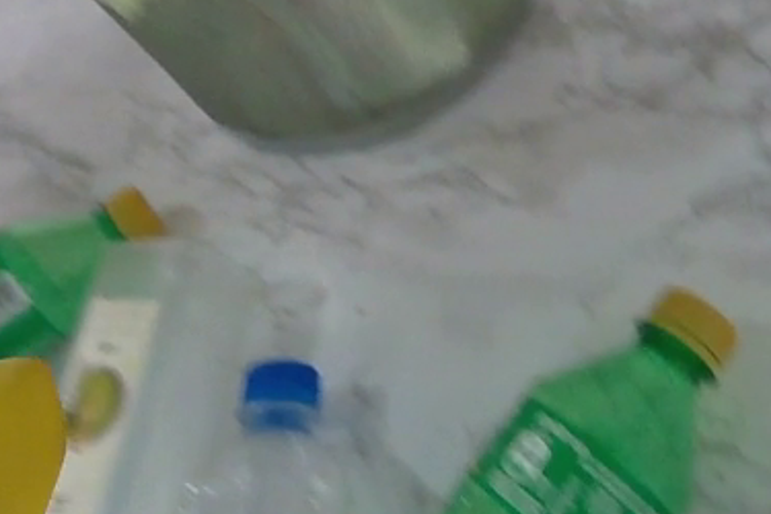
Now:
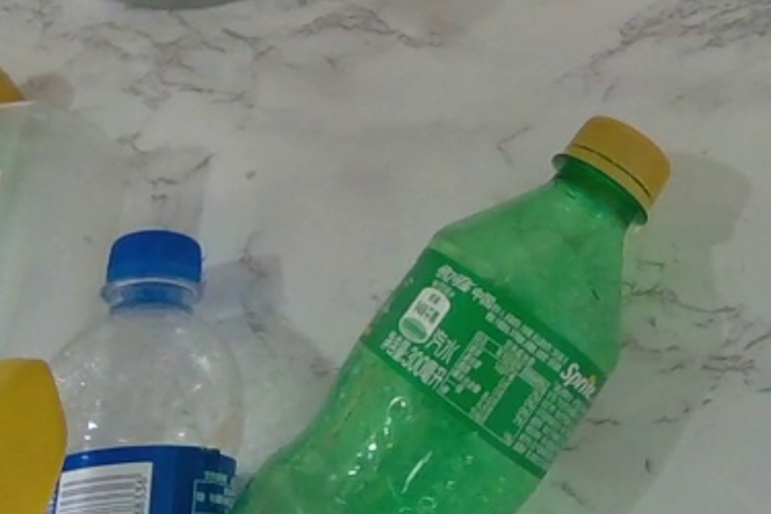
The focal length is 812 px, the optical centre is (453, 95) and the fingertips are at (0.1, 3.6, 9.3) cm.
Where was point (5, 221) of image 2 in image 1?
[161, 344]
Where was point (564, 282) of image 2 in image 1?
[643, 435]
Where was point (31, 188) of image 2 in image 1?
[182, 316]
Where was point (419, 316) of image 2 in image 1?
[521, 457]
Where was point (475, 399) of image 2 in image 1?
out of view
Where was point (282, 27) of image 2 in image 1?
[392, 180]
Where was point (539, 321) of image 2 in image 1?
[622, 469]
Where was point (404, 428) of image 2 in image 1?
out of view
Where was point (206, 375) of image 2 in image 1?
[323, 494]
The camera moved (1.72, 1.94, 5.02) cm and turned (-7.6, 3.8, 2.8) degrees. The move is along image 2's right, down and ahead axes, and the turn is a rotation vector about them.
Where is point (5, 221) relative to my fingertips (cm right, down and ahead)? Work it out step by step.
Match in image 1: (161, 344)
Lens distortion: small
Without the rotation = (161, 344) rotated by (7.6, -3.8, -2.8) degrees = (119, 250)
Parallax in x = 119 - 5 = 114 px
Pixels from centre = 119 - 453 = -334 px
Depth = (focal length * move right - pixels from centre * move ahead) / parallax = (812 * 1.72 - (-334) * 5.02) / 114 = (1396.64 - (-1676.68)) / 114 = 3073.32 / 114 = 27.0 cm
Right of the camera ~ -15.1 cm
Down from the camera ~ 4.2 cm
Offset = (right, down, depth) - fingertips = (-15.1, 4.2, 27.0) - (0.1, 3.6, 9.3) = (-15.2, 0.6, 17.7) cm
If I closed now, would that point be between the fingertips? no
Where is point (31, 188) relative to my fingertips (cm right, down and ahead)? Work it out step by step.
Match in image 1: (182, 316)
Lens distortion: small
Without the rotation = (182, 316) rotated by (7.6, -3.8, -2.8) degrees = (138, 222)
Parallax in x = 138 - 31 = 107 px
Pixels from centre = 138 - 453 = -315 px
Depth = (focal length * move right - pixels from centre * move ahead) / parallax = (812 * 1.72 - (-315) * 5.02) / 107 = (1396.64 - (-1581.3)) / 107 = 2977.94 / 107 = 27.8 cm
Right of the camera = (x - centre x) * depth / focal length = (31 - 453) * 27.8 / 812 = -14.4 cm
Down from the camera = (y - centre y) * depth / focal length = (188 - 95) * 27.8 / 812 = 3.2 cm
Offset = (right, down, depth) - fingertips = (-14.4, 3.2, 27.8) - (0.1, 3.6, 9.3) = (-14.5, -0.4, 18.5) cm
If I closed now, would that point be between the fingertips? no
